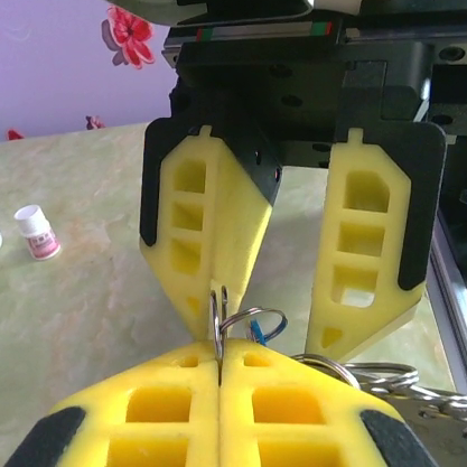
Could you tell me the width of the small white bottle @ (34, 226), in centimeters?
approximately 2.5 centimeters
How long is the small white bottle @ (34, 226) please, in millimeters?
approximately 55 millimeters
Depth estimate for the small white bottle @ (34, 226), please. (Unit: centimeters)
approximately 42.3 centimeters
